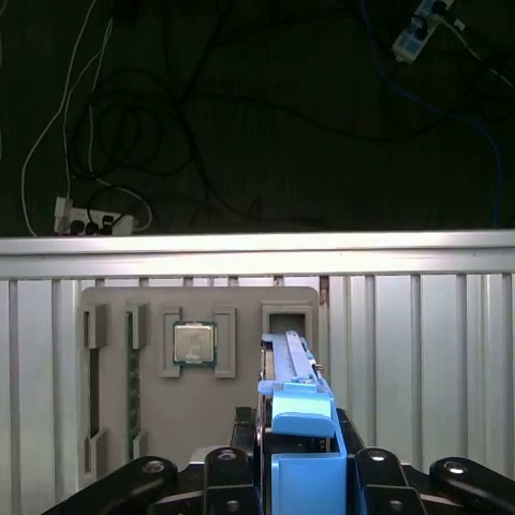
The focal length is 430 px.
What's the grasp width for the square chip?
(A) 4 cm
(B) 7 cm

(A)

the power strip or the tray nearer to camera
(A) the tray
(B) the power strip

(A)

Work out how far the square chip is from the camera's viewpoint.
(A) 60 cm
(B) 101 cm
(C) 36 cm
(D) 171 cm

(C)

